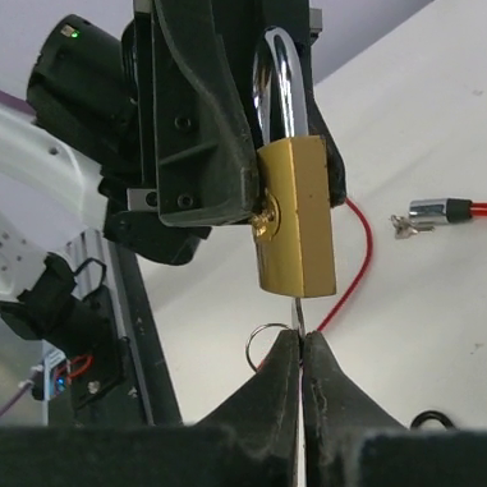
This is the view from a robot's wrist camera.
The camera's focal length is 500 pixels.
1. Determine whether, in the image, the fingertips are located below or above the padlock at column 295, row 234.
In the image, the fingertips are below the padlock at column 295, row 234.
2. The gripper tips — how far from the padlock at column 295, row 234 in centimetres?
About 4.1 centimeters from the padlock at column 295, row 234.
